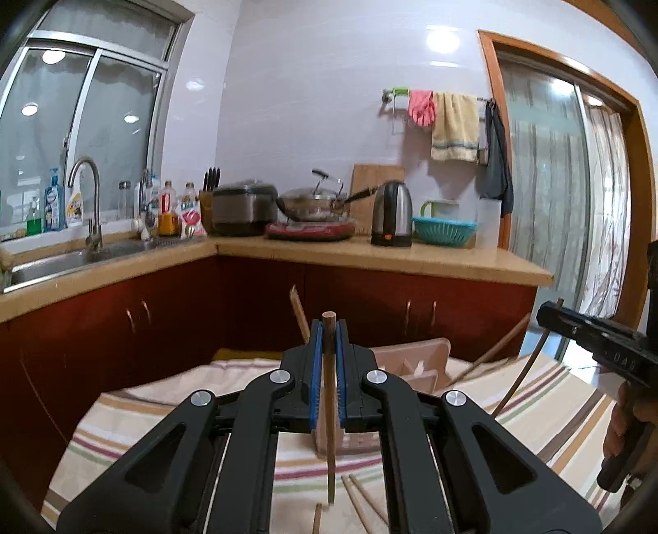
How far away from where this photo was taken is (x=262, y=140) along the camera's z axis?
134.6 centimetres

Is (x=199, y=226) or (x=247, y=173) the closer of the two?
(x=199, y=226)

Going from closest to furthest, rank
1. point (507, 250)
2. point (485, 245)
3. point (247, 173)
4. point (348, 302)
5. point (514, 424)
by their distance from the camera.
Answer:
point (514, 424) → point (348, 302) → point (485, 245) → point (507, 250) → point (247, 173)

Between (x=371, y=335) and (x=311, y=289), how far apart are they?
23.3cm

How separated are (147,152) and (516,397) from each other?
184.6cm

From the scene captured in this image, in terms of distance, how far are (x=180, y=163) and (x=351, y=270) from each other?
3.968 feet

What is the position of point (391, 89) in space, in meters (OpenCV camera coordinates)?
(0.303, -0.871, 1.007)

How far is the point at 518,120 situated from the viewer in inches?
41.40

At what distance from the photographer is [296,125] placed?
4.151 feet

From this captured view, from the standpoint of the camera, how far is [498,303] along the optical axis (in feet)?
1.99

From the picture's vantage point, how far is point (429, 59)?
0.95 metres

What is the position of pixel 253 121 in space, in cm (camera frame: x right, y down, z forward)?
(-47.3, -89.5, 134.2)

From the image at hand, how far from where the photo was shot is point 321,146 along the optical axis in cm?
124.9

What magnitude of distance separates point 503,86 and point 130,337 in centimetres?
187.2

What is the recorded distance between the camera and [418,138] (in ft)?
3.56

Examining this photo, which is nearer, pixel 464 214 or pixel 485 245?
pixel 485 245

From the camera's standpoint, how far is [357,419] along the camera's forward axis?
0.06m
